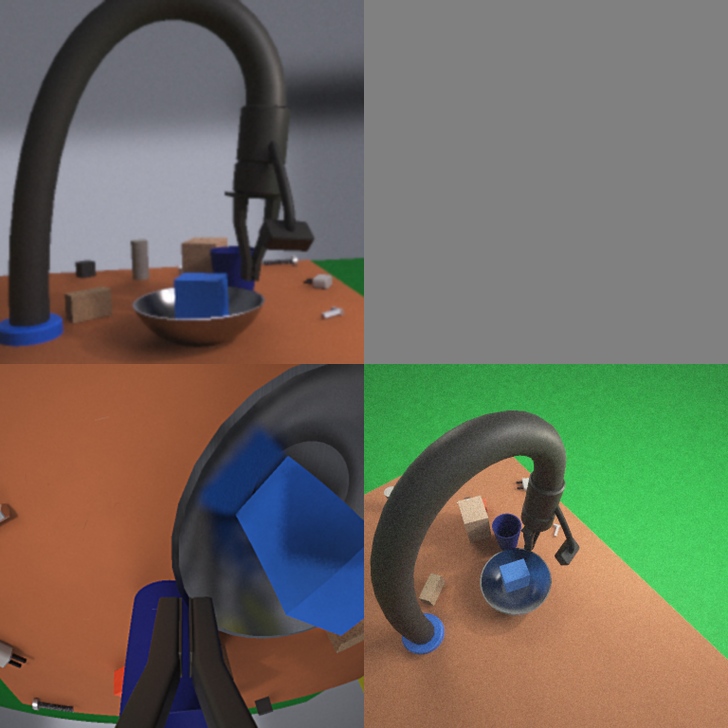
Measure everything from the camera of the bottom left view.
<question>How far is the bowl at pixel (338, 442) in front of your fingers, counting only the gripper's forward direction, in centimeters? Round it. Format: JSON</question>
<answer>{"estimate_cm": 7}</answer>
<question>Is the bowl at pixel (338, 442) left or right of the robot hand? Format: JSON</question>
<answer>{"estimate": "right"}</answer>
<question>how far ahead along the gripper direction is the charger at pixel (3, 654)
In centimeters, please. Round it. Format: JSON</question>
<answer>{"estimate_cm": 3}</answer>
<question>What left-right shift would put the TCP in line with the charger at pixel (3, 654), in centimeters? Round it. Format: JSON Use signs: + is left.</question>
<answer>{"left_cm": 19}</answer>
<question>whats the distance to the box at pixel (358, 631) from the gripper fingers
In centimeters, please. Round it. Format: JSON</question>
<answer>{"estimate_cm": 24}</answer>
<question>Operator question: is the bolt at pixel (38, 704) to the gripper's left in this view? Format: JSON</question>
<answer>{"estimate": true}</answer>
